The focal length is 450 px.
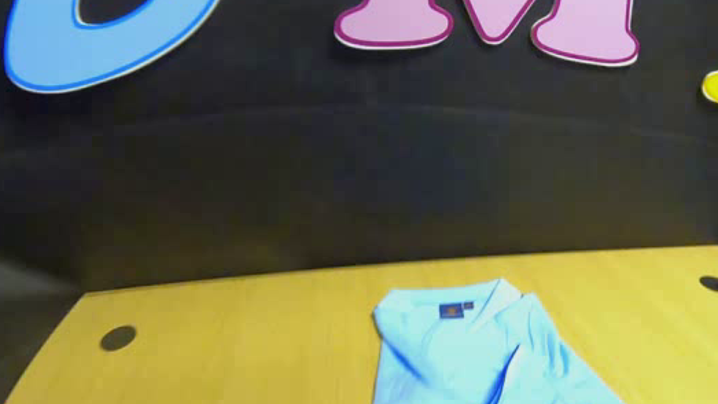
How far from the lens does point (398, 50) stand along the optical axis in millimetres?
436

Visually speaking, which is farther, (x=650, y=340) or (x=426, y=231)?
(x=426, y=231)

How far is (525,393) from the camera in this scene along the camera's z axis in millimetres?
300

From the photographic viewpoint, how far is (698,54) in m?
0.42

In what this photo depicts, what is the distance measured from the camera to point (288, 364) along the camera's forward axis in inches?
15.51

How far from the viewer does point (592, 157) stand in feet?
1.65

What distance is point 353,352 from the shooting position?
0.40 metres

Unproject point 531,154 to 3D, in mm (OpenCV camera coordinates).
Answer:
(201, -71, 499)

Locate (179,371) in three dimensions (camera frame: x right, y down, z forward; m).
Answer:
(-0.195, 0.176, 0.395)

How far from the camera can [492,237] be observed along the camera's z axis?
55.8 centimetres

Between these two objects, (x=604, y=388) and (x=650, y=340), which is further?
(x=650, y=340)

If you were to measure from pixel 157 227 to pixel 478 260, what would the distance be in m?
0.43

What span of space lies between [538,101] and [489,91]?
61 millimetres

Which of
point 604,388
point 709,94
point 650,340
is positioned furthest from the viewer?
point 709,94

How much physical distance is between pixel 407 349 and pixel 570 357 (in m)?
0.16

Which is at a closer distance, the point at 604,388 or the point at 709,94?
the point at 604,388

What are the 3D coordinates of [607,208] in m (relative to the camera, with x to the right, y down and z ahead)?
(0.338, -0.004, 0.540)

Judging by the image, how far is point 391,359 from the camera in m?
0.38

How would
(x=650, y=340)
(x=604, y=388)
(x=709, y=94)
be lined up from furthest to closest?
(x=709, y=94)
(x=650, y=340)
(x=604, y=388)

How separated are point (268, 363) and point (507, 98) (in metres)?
0.40

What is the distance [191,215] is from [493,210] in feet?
1.23

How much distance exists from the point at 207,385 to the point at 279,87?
33.5cm

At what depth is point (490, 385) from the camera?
0.32 metres
